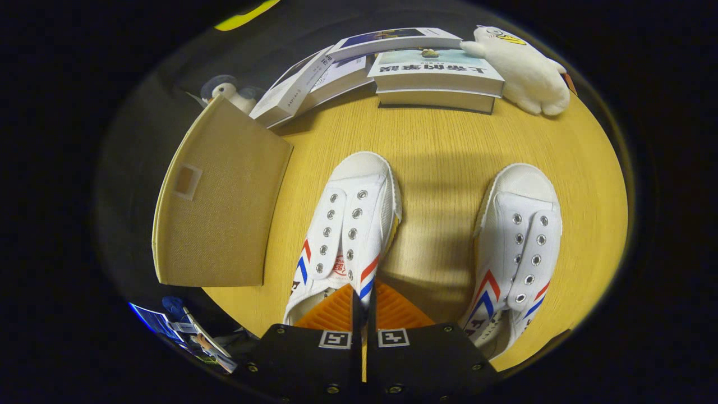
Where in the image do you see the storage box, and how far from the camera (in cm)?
(219, 207), 17.1 cm

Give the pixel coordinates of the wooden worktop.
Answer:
[443,146]

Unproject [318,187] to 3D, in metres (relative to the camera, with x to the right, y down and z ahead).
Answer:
(-0.061, -0.033, 0.240)

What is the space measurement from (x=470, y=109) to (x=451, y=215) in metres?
0.169

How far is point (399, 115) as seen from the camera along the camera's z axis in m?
0.225

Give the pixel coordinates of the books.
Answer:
[437,73]

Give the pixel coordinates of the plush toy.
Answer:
(527, 70)

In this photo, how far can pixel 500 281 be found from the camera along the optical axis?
97 mm

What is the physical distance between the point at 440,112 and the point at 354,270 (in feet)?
0.793

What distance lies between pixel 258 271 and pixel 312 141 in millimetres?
249

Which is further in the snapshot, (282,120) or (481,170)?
(282,120)

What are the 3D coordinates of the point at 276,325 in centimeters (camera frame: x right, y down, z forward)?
(-4.4, 6.6, 6.5)

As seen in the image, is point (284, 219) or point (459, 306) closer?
point (459, 306)

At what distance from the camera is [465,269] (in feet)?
0.487

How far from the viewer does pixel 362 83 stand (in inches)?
8.63

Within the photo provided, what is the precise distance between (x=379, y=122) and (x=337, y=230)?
188mm

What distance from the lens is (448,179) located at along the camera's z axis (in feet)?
0.585

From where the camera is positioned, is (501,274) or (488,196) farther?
(488,196)

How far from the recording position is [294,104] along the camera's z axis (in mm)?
227

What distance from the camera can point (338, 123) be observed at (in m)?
0.263

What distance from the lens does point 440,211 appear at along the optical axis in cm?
17.4
